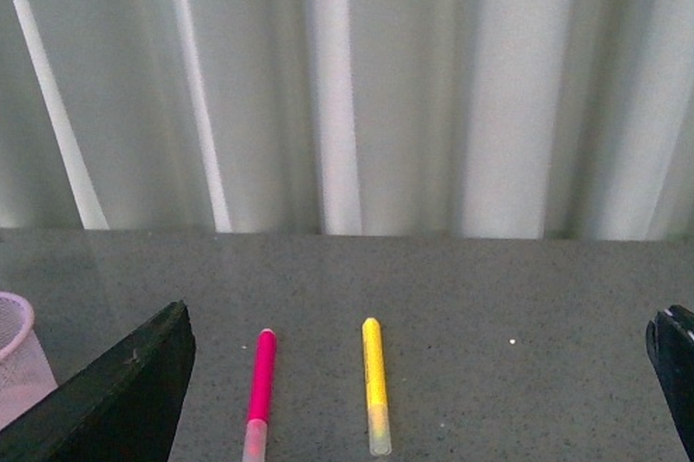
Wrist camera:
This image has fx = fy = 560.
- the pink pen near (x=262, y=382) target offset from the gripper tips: 3.7 in to the left, 11.2 in down, 9.3 in forward
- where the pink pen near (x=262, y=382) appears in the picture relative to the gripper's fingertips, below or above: below
